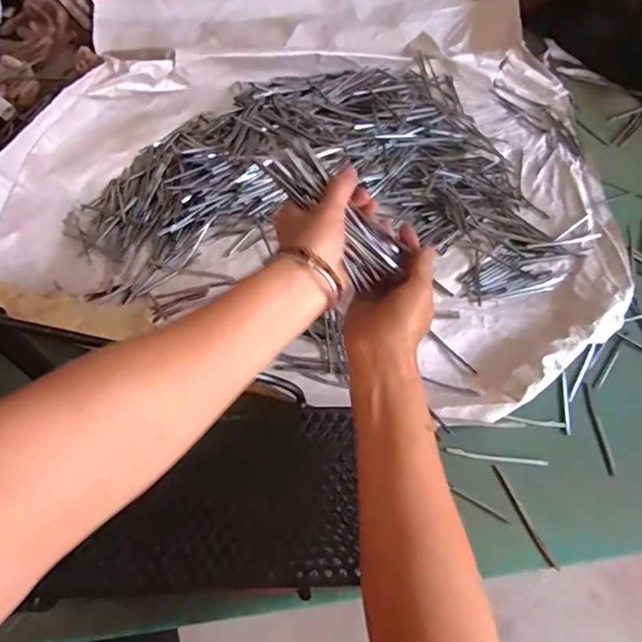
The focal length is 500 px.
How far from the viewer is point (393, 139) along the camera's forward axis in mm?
731

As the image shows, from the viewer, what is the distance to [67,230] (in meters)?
0.661

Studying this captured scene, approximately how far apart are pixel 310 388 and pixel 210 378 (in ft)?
0.780

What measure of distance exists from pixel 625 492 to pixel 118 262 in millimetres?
632

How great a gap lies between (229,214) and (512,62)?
1.839ft

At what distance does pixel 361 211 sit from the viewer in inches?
16.90

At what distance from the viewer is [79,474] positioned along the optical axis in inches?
9.91

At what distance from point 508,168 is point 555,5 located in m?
0.420

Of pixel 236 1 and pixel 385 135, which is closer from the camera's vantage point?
pixel 385 135

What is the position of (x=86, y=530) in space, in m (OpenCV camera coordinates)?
(-0.121, 0.108, 0.270)

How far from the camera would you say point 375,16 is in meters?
0.919

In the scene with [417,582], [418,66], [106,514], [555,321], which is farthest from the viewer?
[418,66]

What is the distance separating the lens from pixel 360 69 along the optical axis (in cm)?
79.8

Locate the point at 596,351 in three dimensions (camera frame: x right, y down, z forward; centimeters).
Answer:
(32.7, 3.6, 58.1)

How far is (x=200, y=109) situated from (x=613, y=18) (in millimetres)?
733

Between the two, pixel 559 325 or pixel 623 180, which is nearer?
pixel 559 325

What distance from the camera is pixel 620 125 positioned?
790 millimetres

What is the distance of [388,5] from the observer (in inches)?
36.25

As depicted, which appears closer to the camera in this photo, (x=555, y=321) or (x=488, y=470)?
(x=488, y=470)

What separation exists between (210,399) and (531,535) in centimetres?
35.0

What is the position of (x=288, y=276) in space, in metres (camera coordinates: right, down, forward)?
(-0.022, -0.031, 0.348)

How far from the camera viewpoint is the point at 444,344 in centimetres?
57.3

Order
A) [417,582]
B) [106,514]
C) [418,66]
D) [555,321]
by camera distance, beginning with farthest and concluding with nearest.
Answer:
[418,66] → [555,321] → [417,582] → [106,514]
